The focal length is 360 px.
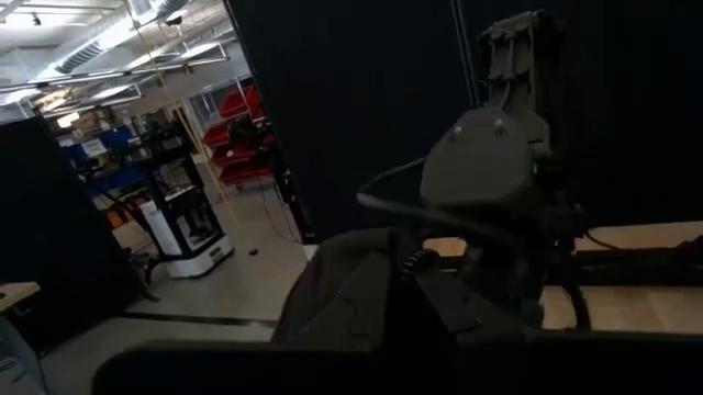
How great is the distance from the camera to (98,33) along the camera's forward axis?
4.43m

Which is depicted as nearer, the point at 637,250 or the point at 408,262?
the point at 408,262

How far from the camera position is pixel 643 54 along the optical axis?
2.552ft

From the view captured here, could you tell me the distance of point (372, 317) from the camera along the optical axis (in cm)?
6.4

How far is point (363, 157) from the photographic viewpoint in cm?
137.6

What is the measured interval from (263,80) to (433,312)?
1503 millimetres

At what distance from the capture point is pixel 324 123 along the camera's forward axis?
138.5cm

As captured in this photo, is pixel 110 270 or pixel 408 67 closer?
pixel 408 67

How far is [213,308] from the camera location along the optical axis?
266.1 centimetres

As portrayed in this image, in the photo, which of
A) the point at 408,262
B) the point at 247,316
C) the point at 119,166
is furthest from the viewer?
the point at 119,166

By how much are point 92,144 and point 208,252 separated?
193.2cm

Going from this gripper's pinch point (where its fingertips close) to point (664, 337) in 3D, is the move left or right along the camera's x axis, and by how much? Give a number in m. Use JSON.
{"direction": "right", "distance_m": 0.020}

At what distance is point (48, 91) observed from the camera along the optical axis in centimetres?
458.1

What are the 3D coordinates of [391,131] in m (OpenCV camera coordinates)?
(0.136, -0.251, 1.278)

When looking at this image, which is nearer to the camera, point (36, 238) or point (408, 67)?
point (408, 67)

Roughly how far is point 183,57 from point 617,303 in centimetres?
549.0

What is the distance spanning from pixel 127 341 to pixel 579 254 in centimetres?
296.9

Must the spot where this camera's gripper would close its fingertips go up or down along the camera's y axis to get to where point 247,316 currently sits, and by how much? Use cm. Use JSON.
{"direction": "down", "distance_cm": 77.8}

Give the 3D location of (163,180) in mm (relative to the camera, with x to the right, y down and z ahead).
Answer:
(-1787, -191, 3311)

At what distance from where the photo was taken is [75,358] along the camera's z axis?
251.7cm

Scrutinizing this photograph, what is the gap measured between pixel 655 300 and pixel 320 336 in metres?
0.63

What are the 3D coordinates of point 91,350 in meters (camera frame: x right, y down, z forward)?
(-1.916, 1.096, 2.568)

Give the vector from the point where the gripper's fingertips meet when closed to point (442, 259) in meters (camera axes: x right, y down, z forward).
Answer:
(0.173, 0.103, 0.627)

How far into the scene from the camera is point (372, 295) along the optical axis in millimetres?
72

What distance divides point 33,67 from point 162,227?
3.32 m

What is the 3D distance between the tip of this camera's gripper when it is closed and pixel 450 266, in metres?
0.64

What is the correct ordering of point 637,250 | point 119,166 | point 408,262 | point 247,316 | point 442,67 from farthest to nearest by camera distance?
1. point 119,166
2. point 247,316
3. point 442,67
4. point 637,250
5. point 408,262
